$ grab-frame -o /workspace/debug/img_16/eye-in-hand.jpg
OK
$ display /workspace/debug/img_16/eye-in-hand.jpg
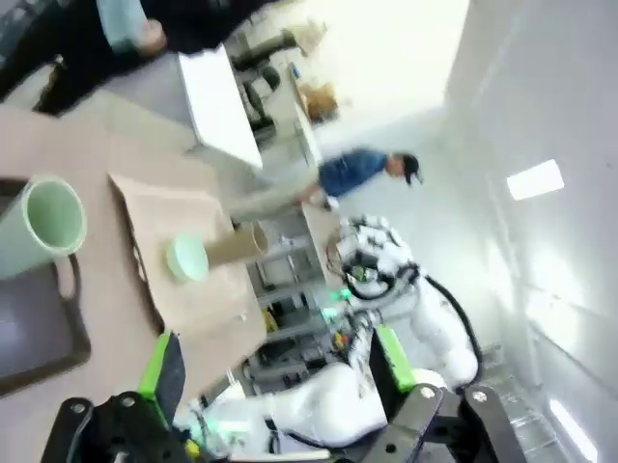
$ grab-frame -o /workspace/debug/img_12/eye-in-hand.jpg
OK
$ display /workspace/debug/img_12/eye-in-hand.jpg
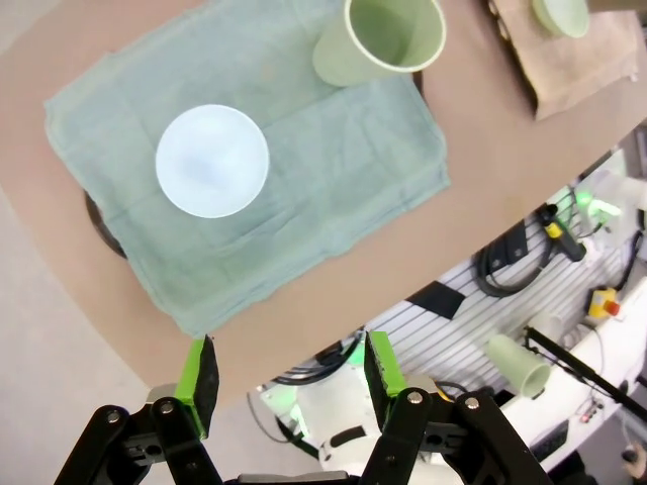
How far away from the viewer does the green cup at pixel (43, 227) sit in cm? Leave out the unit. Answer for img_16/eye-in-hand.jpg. 35.4
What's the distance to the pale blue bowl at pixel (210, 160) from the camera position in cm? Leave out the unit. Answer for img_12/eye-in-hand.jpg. 35.5
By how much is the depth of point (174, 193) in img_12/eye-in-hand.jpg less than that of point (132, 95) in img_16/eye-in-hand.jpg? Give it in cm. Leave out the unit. 188.1
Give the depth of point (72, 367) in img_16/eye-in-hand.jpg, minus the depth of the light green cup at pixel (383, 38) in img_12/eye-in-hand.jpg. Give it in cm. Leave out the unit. 6.1
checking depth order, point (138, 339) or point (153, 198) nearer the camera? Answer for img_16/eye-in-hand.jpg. point (138, 339)
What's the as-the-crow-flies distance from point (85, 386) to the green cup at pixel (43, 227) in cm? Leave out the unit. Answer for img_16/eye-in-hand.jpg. 24.6
